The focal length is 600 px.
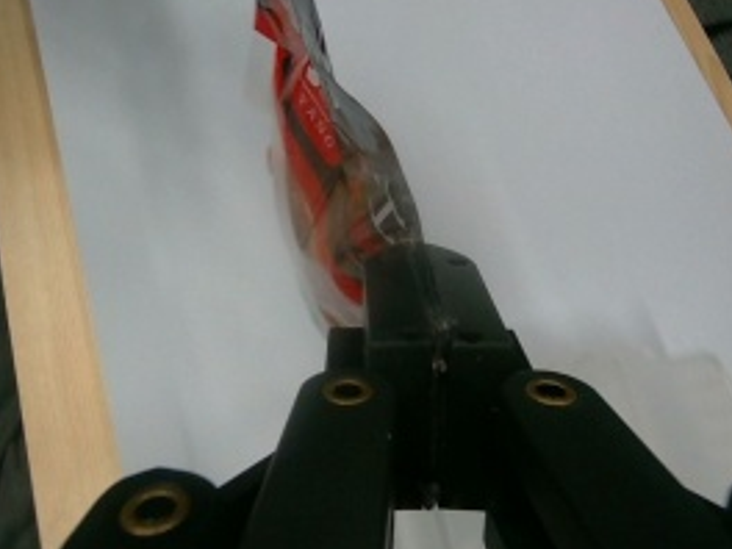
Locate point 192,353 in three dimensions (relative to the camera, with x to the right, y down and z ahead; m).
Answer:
(-0.105, 0.048, 0.362)

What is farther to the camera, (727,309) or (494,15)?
(494,15)

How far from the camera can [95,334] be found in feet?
1.169

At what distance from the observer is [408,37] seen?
461 mm

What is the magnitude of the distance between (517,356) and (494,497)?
0.76 inches

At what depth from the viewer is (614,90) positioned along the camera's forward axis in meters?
0.476

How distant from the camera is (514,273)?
41.3cm

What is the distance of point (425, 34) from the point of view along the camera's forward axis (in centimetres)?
46.5

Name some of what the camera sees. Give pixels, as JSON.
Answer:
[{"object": "red-and-clear packet", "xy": [328, 145]}]

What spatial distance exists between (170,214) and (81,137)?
8.1 centimetres

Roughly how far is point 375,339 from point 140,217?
1.100 feet

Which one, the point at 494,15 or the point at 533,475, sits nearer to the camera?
the point at 533,475

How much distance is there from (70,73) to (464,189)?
0.283 metres

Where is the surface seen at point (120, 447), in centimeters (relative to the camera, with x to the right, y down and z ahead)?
(-13.9, 9.8, 33.9)

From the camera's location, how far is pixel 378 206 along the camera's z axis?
13.3 cm

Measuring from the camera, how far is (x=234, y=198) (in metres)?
0.398

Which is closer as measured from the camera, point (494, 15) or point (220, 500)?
point (220, 500)

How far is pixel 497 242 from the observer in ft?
1.373
